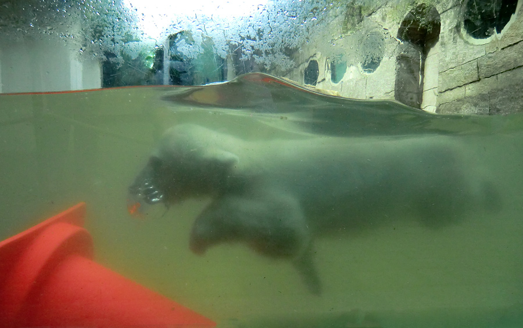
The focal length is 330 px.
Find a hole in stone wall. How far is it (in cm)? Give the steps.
Position in the image: (371, 51)
Edges: (368, 72), (375, 32)
Size in the image = √((375 − 368)² + (72 − 32)²) = 41 px
Actual size ≈ 43.0 cm
Depth = focal length × actual size / size in the image = 330 × 43.0 / 41 = 346.1 cm
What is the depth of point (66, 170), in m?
3.684
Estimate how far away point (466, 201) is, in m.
3.962
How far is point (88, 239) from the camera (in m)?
3.574
